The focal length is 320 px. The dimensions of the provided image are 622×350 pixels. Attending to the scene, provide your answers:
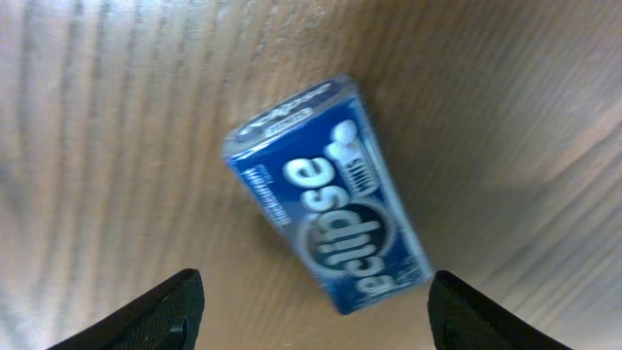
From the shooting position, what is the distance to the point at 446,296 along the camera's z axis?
0.275 feet

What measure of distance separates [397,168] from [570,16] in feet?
0.23

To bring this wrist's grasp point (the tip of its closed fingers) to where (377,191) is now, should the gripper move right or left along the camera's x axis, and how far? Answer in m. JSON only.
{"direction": "right", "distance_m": 0.019}

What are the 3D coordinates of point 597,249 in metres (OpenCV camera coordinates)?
(0.139, 0.036, 0.153)

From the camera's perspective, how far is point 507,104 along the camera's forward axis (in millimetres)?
109

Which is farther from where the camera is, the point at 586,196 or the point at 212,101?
the point at 586,196

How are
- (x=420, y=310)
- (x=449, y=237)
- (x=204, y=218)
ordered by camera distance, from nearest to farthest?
(x=204, y=218) < (x=449, y=237) < (x=420, y=310)

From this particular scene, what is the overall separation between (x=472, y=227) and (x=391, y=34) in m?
0.09

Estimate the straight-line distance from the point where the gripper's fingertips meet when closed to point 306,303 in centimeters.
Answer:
5.6

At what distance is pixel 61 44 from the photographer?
0.08m

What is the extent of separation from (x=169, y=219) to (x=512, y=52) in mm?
129

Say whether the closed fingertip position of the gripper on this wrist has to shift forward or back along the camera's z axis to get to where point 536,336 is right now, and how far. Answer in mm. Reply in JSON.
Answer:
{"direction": "back", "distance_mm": 37}

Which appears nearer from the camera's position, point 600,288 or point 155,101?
point 155,101

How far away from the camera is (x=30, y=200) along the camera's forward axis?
0.342 feet

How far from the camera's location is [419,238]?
134mm

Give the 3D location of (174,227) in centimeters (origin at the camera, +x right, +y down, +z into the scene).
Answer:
(-5.1, 1.9, 11.6)

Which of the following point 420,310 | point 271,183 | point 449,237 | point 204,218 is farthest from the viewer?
point 420,310

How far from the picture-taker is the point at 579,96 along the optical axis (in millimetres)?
111

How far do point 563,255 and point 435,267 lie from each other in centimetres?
6.6

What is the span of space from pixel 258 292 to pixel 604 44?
15.6 centimetres

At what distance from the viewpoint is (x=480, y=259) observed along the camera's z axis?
0.477 ft

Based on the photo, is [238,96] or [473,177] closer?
[238,96]

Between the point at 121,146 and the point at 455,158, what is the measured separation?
0.12 metres

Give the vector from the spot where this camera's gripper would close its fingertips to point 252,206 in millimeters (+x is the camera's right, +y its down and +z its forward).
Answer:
(-22, -22, 21)

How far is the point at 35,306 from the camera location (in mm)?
126

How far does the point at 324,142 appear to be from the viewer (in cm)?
8.2

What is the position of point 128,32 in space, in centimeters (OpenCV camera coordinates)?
(-5.0, -3.9, 8.5)
